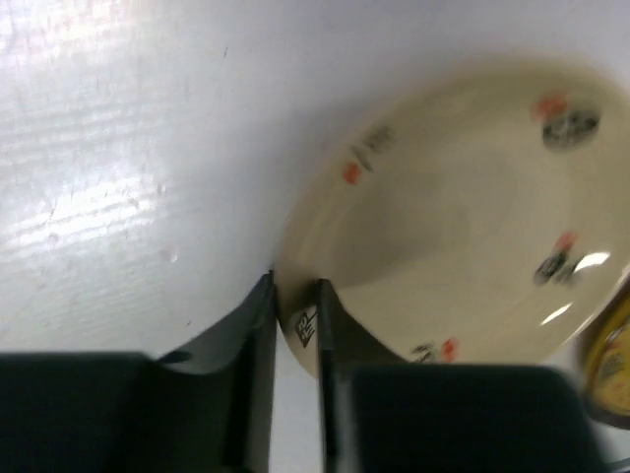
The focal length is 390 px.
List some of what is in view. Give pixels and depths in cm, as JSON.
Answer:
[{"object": "white worktop", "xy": [119, 148], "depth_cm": 11.7}]

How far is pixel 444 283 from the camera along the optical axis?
0.159 m

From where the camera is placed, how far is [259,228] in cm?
13.8

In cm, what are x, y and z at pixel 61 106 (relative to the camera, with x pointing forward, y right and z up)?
(10.9, -7.2, 3.8)

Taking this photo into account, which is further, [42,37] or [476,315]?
[476,315]

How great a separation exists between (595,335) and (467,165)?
140 mm

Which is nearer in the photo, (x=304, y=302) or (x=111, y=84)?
(x=111, y=84)

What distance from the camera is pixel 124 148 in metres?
0.118

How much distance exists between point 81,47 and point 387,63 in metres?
0.087

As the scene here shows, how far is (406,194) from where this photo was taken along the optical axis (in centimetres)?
13.5

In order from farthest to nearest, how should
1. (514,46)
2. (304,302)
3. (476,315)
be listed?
1. (476,315)
2. (304,302)
3. (514,46)

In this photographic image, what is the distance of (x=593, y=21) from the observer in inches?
4.81

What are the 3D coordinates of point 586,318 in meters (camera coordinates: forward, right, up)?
(0.180, 0.129, -0.038)

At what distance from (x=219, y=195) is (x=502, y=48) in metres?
0.103

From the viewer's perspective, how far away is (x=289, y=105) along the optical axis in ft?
0.392

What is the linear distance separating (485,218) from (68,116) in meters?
0.144

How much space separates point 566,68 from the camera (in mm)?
122

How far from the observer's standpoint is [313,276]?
145 millimetres
